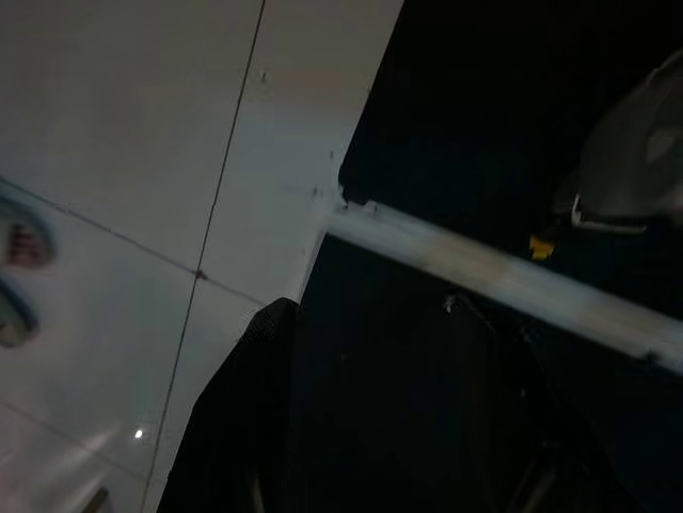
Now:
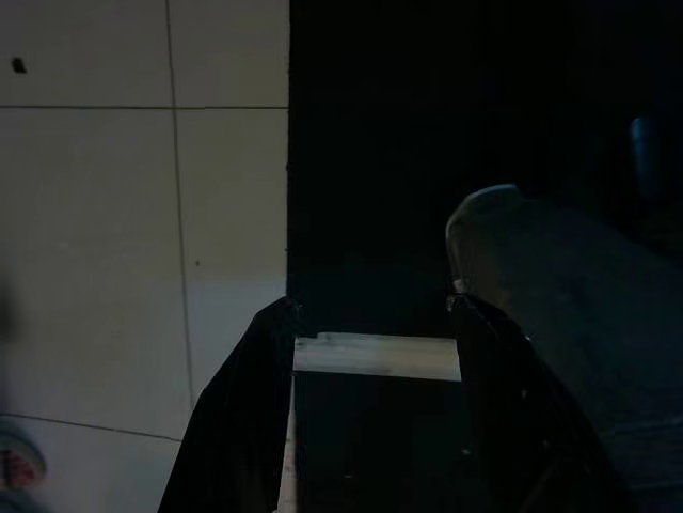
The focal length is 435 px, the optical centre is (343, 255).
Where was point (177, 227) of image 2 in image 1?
[258, 27]
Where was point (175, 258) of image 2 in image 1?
[243, 63]
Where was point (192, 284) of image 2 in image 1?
[252, 100]
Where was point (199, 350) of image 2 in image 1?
[235, 175]
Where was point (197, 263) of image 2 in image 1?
[266, 78]
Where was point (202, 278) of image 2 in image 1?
[265, 97]
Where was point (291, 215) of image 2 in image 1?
[392, 56]
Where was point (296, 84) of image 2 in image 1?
out of view
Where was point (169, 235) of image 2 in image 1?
[245, 34]
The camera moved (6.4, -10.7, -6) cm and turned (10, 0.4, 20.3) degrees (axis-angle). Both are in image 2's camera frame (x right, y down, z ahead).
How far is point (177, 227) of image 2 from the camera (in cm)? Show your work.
Same point in image 1: (258, 27)
Lens distortion: small
Corrected for the turn = (258, 27) rotated by (-10, -0.4, -20.3) degrees = (204, 155)
Parallax in y = 155 - 227 = -72 px
Pixels from centre = 155 - 255 = -100 px
Depth = (focal length · move down - pixels from centre · move ahead) / parallax = (435 · (-10.7) - (-100) · (-6)) / (-72) = (-4654.5 - 600) / (-72) = -5254.5 / (-72) = 73.0 cm
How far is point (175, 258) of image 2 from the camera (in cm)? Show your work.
Same point in image 1: (243, 63)
Lens distortion: small
Corrected for the turn = (243, 63) rotated by (-10, -0.4, -20.3) degrees = (200, 190)
Parallax in y = 190 - 258 = -68 px
Pixels from centre = 190 - 255 = -65 px
Depth = (focal length · move down - pixels from centre · move ahead) / parallax = (435 · (-10.7) - (-65) · (-6)) / (-68) = (-4654.5 - 390) / (-68) = -5044.5 / (-68) = 74.2 cm
